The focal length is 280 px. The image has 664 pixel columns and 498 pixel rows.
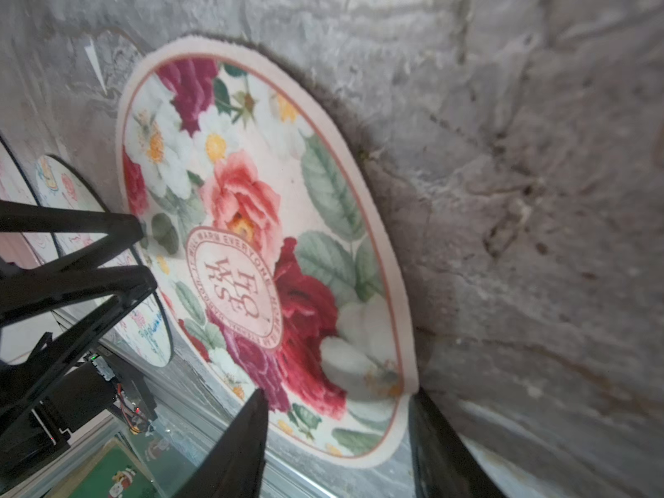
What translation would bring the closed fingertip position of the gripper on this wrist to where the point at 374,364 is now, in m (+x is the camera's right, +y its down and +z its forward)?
(0.011, -0.011, 0.005)

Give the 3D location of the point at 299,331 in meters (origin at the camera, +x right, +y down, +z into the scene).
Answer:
(-0.013, 0.032, 0.117)

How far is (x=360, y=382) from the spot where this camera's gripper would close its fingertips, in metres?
0.015

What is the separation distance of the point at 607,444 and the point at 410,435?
0.175ft

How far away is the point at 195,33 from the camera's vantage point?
8.8cm

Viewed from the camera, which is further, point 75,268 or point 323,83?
point 75,268

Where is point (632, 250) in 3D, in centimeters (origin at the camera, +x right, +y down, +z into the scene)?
(5.6, 0.0, 5.0)

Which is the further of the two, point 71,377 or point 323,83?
point 71,377

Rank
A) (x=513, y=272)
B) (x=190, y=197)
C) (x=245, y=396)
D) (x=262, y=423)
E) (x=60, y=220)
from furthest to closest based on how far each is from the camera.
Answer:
(x=245, y=396)
(x=60, y=220)
(x=190, y=197)
(x=262, y=423)
(x=513, y=272)

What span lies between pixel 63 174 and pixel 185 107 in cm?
16.9

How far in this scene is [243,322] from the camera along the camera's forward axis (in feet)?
0.461

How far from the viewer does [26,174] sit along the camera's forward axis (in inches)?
10.54

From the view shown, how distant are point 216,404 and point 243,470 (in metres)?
0.163

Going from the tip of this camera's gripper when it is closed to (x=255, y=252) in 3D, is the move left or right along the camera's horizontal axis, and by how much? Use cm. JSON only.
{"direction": "left", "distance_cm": 3.5}

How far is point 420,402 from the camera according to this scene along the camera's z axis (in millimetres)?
85

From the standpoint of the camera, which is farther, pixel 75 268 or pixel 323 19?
pixel 75 268

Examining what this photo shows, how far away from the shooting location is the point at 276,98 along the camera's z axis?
3.15 inches

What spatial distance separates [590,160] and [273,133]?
0.252 feet

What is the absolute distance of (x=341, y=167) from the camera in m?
0.077

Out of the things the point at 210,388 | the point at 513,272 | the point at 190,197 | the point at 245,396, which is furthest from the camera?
the point at 210,388

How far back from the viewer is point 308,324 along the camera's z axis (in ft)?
0.367

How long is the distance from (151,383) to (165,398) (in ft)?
0.084

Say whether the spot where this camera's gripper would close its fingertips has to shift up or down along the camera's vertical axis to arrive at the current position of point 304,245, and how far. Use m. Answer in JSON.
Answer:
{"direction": "up", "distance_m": 0.051}

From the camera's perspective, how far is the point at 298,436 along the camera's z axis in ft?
0.522

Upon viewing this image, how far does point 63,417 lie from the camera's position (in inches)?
12.94

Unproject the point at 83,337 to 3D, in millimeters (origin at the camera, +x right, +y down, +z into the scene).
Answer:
(-133, 44, 156)

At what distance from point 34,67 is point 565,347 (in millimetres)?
276
